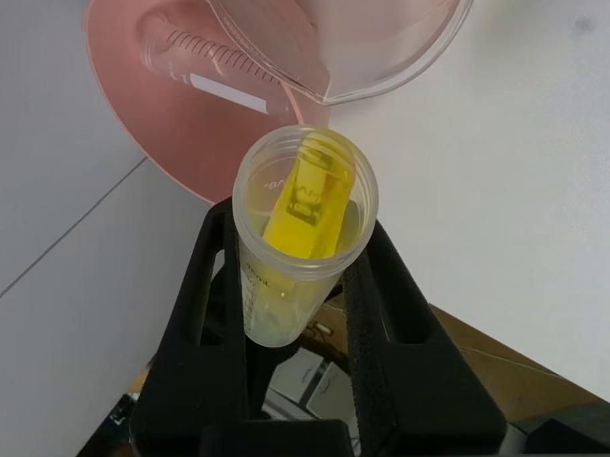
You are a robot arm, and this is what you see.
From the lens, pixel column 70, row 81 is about 31.2 cm away.
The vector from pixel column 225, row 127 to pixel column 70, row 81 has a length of 13.0 cm.
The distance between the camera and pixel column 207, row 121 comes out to 30.2 cm.
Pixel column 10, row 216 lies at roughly 31.8 cm from the camera.
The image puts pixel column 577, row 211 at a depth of 25.4 cm.
